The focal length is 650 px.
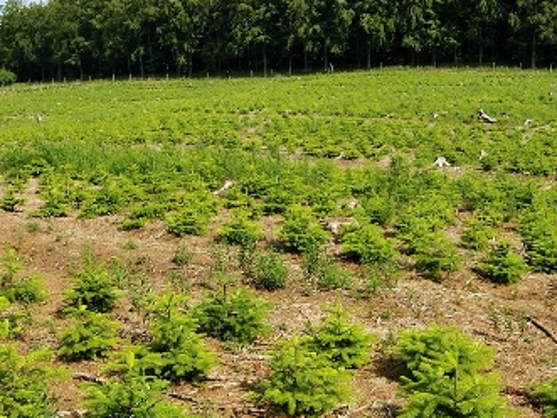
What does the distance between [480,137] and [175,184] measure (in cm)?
1390

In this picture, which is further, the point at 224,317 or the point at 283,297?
the point at 283,297

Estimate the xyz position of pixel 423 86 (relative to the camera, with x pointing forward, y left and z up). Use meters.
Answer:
(49.41, -11.20, 9.47)

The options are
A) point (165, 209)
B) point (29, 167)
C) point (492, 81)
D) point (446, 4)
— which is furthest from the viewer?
point (446, 4)

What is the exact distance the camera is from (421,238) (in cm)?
1237

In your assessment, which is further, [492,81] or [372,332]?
[492,81]

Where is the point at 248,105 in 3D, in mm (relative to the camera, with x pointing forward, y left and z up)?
(42283, 1916, 6824)

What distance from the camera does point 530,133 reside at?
1087 inches

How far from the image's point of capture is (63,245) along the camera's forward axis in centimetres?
1453

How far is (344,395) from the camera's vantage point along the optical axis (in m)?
7.32

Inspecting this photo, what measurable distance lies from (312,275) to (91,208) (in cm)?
732

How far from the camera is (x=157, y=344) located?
8230mm

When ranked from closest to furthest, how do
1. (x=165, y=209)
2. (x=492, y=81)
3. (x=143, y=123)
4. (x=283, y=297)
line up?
(x=283, y=297), (x=165, y=209), (x=143, y=123), (x=492, y=81)

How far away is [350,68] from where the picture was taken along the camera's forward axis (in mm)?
77866

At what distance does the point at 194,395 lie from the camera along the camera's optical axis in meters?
7.98

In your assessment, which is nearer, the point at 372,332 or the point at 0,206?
the point at 372,332

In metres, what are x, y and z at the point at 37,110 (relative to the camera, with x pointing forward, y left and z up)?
(50.22, 18.31, 7.64)

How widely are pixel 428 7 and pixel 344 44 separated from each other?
10.4 meters

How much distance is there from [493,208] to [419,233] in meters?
3.43

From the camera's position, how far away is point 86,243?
570 inches

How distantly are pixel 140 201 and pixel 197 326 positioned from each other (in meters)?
8.90

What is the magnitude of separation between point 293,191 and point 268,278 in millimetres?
5974

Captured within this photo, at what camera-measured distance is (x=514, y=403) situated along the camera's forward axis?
7.59 m
